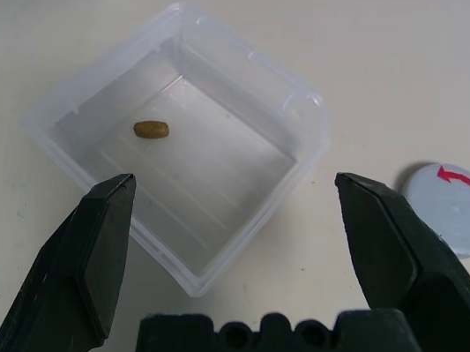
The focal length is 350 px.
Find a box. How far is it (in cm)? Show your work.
Location: (285, 108)
Edges: (109, 52), (272, 213)
Span in the image = √((272 − 109)² + (213 − 52)²) = 229 px
Physical span ≈ 12.3 cm
Distance = focal length × physical span / span in the image = 350 × 12.3 / 229 = 18.8 cm
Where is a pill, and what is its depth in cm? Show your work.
Location: (151, 129)
Edges: (133, 130), (168, 130)
Span in the image = 168 − 133 = 35 px
Physical span ≈ 2.0 cm
Distance = focal length × physical span / span in the image = 350 × 2.0 / 35 = 20.0 cm
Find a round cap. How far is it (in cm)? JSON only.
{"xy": [452, 210], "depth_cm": 17.9}
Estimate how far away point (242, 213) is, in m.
0.181
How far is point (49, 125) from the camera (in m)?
0.178
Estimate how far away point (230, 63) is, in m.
0.207
